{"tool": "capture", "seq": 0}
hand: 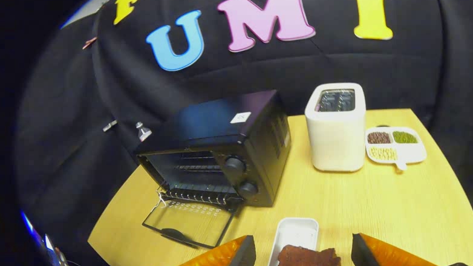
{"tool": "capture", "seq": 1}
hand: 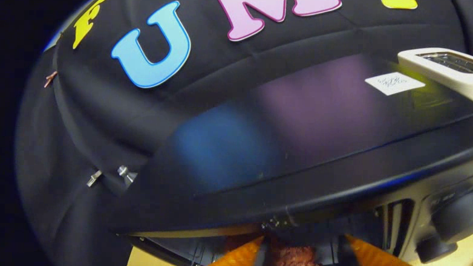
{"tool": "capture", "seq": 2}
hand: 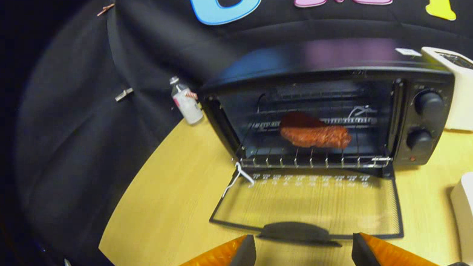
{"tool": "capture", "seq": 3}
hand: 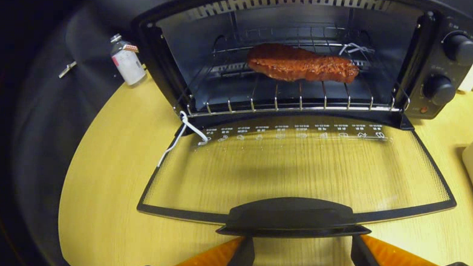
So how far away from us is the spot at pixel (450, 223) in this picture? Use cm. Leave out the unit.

8.5

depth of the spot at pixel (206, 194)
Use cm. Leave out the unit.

19.7

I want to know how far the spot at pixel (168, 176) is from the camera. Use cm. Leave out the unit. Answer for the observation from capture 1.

16.1

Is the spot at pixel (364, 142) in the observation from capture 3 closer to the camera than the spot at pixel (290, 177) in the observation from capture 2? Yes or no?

yes

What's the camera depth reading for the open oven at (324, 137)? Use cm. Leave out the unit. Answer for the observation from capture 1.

8.9

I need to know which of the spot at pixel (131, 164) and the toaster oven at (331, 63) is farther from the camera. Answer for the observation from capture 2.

spot at pixel (131, 164)

